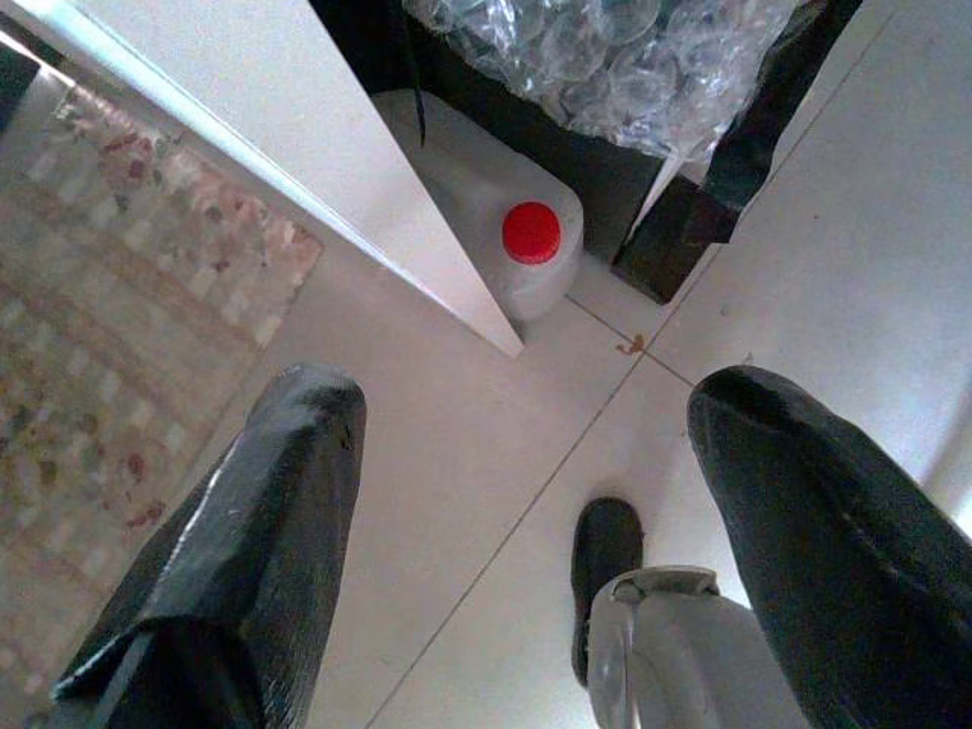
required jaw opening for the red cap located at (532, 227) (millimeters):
41
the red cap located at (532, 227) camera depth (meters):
0.445
